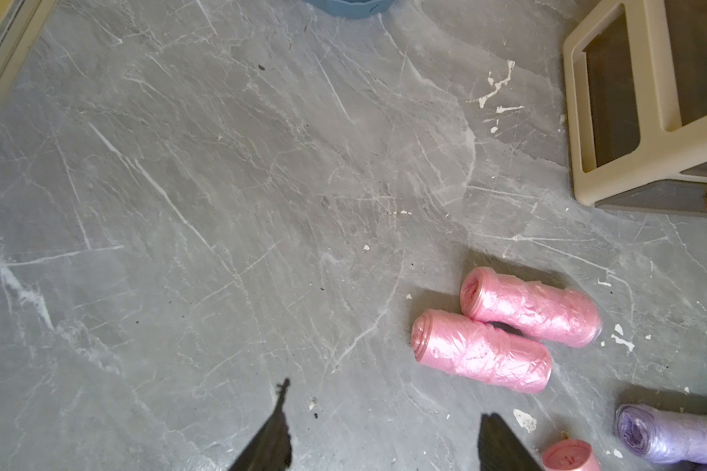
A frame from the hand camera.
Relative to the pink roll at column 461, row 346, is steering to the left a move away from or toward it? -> away from
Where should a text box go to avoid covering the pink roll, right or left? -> left
